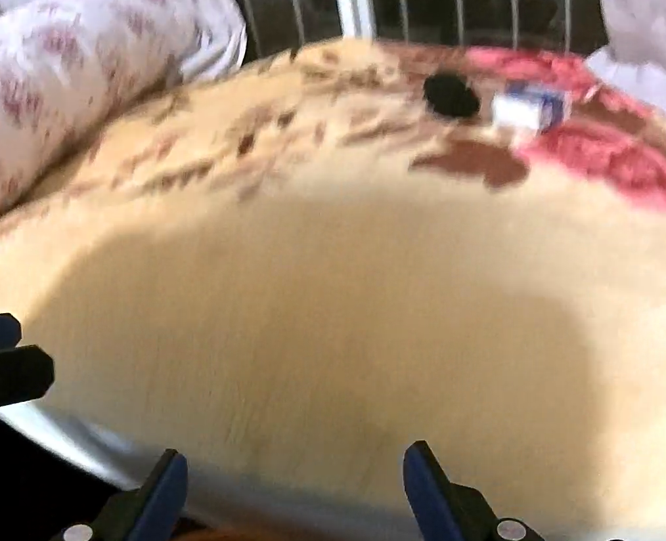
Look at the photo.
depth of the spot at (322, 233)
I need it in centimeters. 21 centimeters
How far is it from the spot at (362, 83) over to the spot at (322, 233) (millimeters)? 374 millimeters
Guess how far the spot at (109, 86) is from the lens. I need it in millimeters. 480 millimeters
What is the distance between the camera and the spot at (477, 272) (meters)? 0.17 meters
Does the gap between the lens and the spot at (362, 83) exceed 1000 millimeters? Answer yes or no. no
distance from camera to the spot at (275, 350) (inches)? 6 inches
